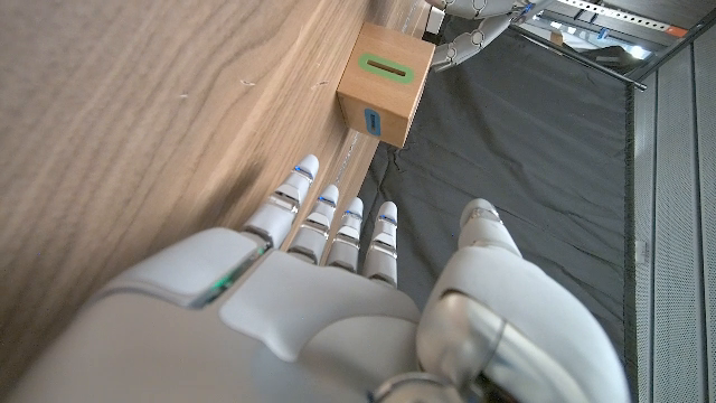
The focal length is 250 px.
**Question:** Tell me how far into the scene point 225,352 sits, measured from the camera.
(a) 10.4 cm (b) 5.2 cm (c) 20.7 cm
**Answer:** b

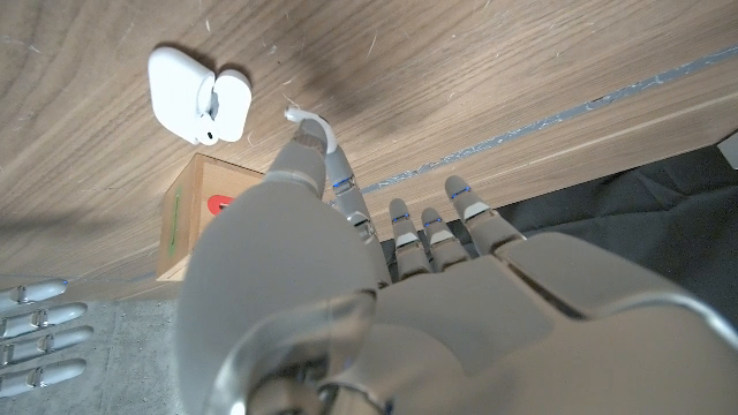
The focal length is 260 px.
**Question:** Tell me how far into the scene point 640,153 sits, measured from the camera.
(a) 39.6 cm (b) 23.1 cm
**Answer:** a

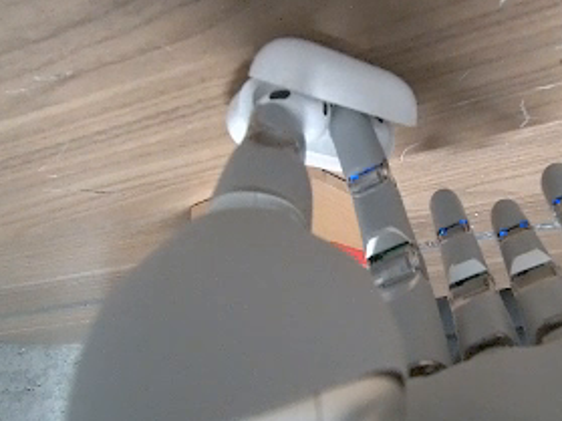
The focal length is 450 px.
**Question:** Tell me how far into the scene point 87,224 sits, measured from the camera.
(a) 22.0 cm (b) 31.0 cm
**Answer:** b

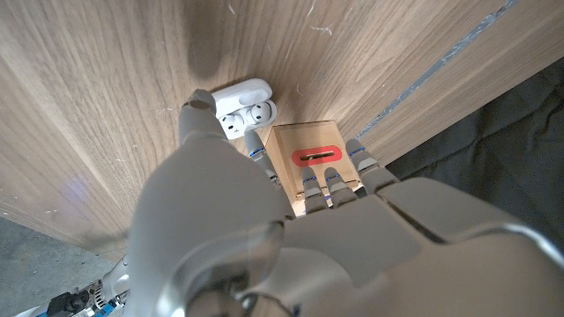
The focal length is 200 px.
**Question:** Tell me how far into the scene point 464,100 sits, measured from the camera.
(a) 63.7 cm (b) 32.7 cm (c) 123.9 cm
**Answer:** b

